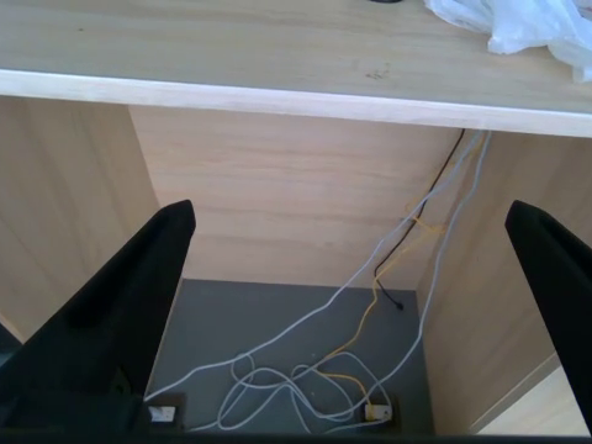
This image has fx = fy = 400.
Input: What's the range from the camera to the surface at (74, 279)?
1. 291 mm
2. 463 mm
3. 736 mm
4. 1171 mm
Output: 3
Input: Camera distance of the surface at (542, 175)?
1. 628 mm
2. 303 mm
Output: 1
Input: What distance is the surface at (575, 85) from the camera at?
1. 192 mm
2. 122 mm
3. 78 mm
4. 300 mm
Output: 4
Input: For the surface at (48, 102) and the surface at (237, 353), whose distance to the camera is larger?
1. the surface at (48, 102)
2. the surface at (237, 353)
Output: 2
